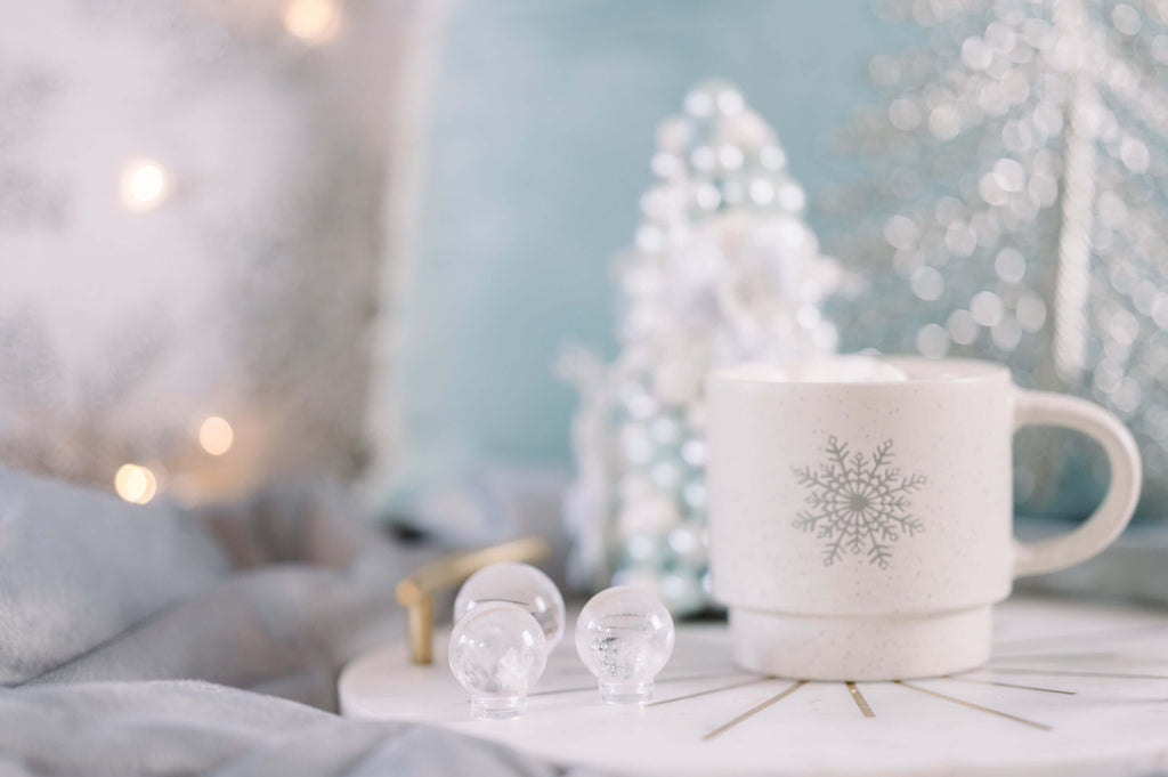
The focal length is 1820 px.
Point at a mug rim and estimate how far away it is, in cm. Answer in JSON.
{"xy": [897, 359], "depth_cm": 56.2}
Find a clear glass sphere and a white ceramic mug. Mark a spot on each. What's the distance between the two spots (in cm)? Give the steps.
Clear glass sphere: at (497, 658), depth ~ 48.2 cm
White ceramic mug: at (883, 511), depth ~ 50.1 cm
Offset across the image ~ 11.2 cm
Depth offset = 50.1 - 48.2 = 1.9 cm
Straight-line distance = sqrt(offset across the image**2 + depth offset**2) = sqrt(11.2**2 + 1.9**2) = 11.4 cm
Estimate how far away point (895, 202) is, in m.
0.70
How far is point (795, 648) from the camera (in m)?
0.51
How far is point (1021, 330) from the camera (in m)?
0.68
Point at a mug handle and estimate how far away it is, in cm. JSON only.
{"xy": [1117, 490], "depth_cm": 53.2}
